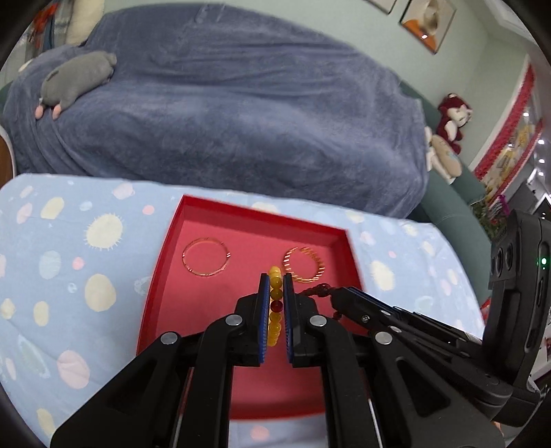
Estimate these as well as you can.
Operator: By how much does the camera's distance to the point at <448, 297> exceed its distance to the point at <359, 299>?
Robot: 0.221 metres.
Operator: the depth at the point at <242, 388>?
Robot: 0.168 metres.
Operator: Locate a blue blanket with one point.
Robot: <241, 103>
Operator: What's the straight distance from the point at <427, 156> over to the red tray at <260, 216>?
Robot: 1.338 metres.
